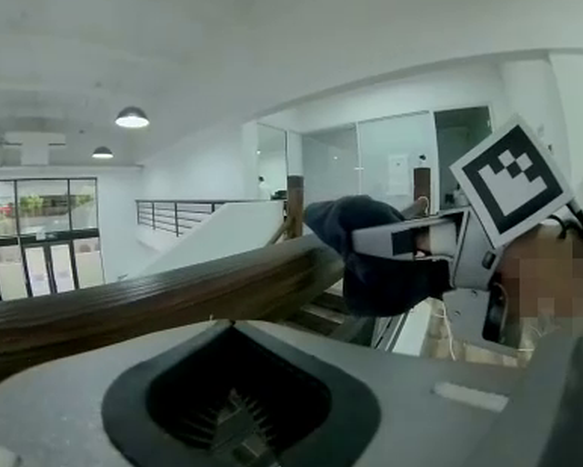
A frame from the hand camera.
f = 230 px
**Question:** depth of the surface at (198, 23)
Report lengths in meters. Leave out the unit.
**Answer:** 2.223

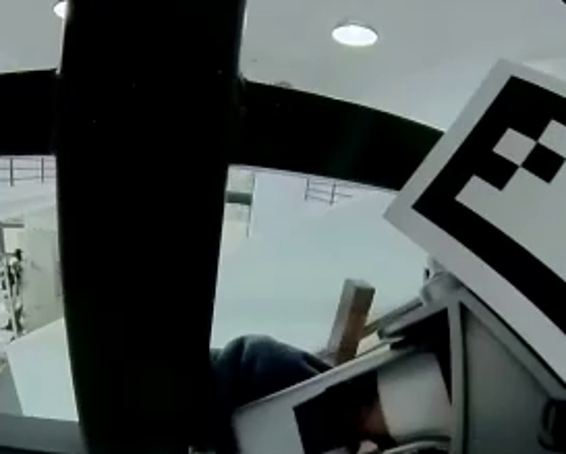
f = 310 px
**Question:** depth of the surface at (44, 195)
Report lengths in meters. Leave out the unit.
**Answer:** 4.823

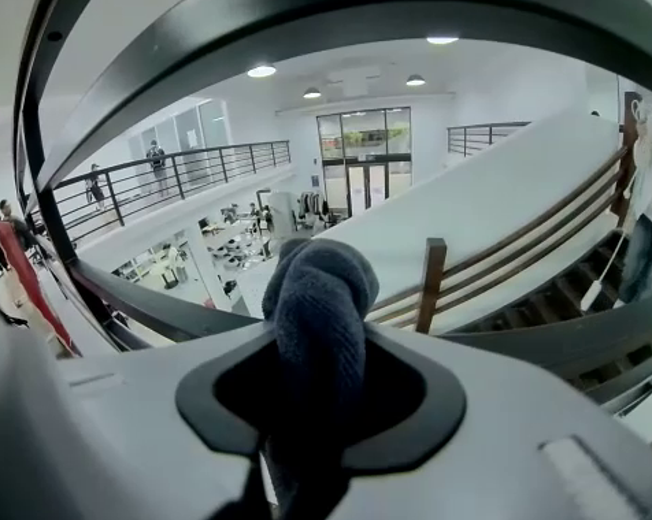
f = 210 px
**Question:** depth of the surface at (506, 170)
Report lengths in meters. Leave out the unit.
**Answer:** 1.124

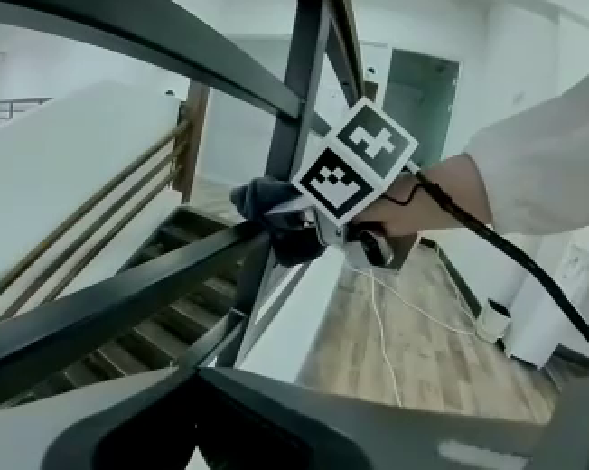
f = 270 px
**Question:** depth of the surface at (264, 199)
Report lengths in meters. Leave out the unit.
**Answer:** 0.366

